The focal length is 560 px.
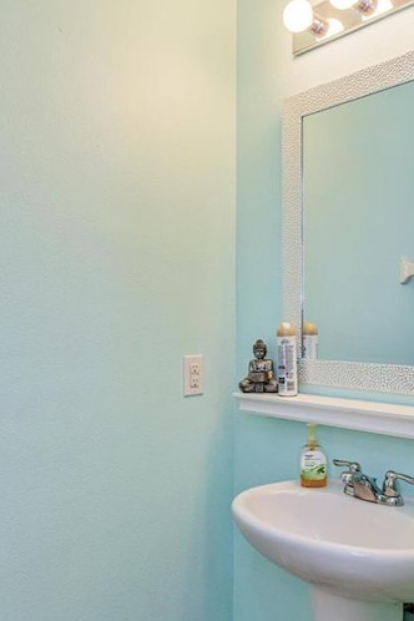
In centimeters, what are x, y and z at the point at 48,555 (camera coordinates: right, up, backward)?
(-40, -62, -135)

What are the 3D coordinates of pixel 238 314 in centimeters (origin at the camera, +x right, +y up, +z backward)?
(10, -2, -182)

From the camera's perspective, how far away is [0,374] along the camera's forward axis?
50.7 inches

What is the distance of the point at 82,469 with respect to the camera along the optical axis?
1425 mm

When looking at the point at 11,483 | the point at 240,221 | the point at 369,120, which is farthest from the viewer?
the point at 240,221

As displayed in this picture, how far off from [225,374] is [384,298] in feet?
1.81

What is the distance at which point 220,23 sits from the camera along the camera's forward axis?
1.82 metres

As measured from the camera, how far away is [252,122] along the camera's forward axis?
1.81 metres

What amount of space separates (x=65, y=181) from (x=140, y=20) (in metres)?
0.53

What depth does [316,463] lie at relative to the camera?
1.50 meters

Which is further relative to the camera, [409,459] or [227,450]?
[227,450]

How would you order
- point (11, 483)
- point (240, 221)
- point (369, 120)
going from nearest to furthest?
1. point (11, 483)
2. point (369, 120)
3. point (240, 221)

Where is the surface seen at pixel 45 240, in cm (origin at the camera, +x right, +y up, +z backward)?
(-40, 17, -138)

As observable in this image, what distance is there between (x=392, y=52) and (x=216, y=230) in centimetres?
66

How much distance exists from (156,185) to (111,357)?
51 cm

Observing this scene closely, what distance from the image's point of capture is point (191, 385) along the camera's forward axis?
168 centimetres

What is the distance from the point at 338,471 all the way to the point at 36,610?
860 millimetres

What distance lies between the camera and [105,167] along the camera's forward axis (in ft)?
4.93

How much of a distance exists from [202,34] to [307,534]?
4.83 feet

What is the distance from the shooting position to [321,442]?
1559mm

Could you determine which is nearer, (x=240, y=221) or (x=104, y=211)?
(x=104, y=211)

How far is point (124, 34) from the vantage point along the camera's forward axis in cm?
156
